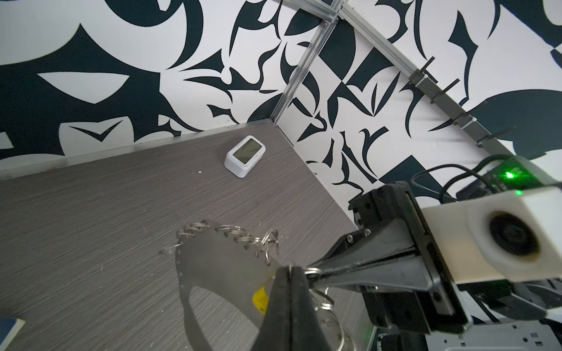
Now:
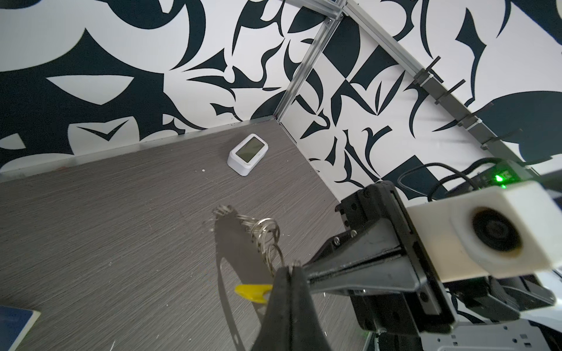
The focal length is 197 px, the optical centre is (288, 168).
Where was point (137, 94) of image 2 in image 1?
[132, 93]
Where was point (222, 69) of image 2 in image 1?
[219, 70]
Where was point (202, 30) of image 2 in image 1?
[199, 29]
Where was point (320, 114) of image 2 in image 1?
[316, 116]
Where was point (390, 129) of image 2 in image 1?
[386, 130]
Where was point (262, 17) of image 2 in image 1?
[260, 19]
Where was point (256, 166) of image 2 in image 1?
[254, 168]
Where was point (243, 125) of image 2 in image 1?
[240, 128]
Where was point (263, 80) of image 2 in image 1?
[260, 82]
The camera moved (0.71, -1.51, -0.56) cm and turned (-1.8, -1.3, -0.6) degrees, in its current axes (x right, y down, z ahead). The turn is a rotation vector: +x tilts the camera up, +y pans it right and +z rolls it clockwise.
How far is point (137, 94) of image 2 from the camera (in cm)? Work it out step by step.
In image 1: (132, 93)
Lens distortion: small
Without the rotation = (132, 93) rotated by (1.8, 1.3, 0.6) degrees = (138, 86)
Parallax in y = 86 − 94 = -8 px, too small to triangulate
Depth ≈ 42.9 cm
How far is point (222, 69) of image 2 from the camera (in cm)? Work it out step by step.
In image 1: (219, 70)
Lens distortion: small, but non-square pixels can throw off triangulation
Depth ≈ 53.3 cm
